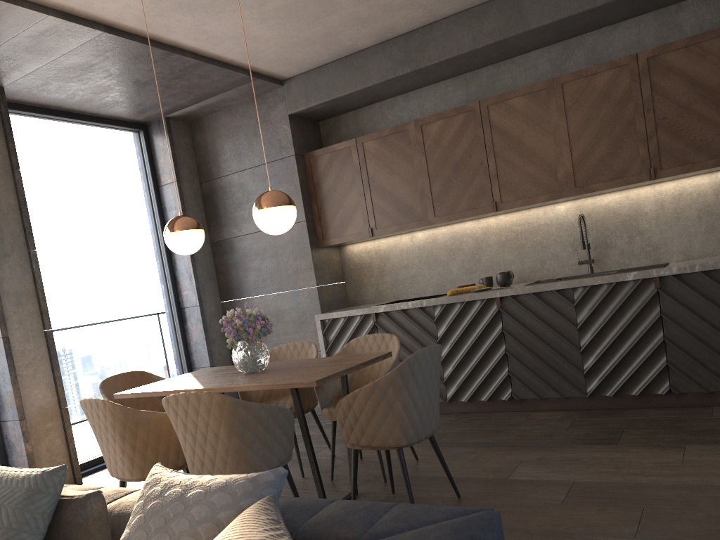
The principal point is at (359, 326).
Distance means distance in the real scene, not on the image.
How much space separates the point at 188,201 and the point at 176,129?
0.70 meters

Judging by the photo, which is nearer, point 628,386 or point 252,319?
point 252,319

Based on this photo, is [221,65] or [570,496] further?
[221,65]

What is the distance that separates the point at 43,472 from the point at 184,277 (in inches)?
167

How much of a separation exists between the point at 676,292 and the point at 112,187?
471cm

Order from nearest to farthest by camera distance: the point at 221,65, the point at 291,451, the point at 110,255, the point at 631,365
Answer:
1. the point at 291,451
2. the point at 631,365
3. the point at 221,65
4. the point at 110,255

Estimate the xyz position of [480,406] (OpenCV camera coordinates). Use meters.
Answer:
(0.96, 0.64, 4.95)

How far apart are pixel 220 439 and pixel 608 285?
116 inches

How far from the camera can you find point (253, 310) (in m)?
3.59

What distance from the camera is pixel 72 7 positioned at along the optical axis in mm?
3668

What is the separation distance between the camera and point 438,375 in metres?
3.06

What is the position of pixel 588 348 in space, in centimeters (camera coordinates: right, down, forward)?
(164, 15, 445)

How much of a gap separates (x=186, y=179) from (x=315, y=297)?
1764 mm

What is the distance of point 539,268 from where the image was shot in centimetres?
511

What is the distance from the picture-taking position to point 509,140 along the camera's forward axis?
4.74 m

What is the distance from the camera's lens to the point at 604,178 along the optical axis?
4.44m

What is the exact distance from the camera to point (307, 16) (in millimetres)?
4306

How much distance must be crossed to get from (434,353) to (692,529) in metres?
1.29

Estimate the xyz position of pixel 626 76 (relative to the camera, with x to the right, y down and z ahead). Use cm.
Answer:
(183, -173, 428)

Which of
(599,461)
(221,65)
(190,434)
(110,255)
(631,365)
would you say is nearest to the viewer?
(190,434)

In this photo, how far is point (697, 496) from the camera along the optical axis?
278cm

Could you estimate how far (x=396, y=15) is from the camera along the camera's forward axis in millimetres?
4534

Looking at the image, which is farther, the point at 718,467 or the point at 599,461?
the point at 599,461
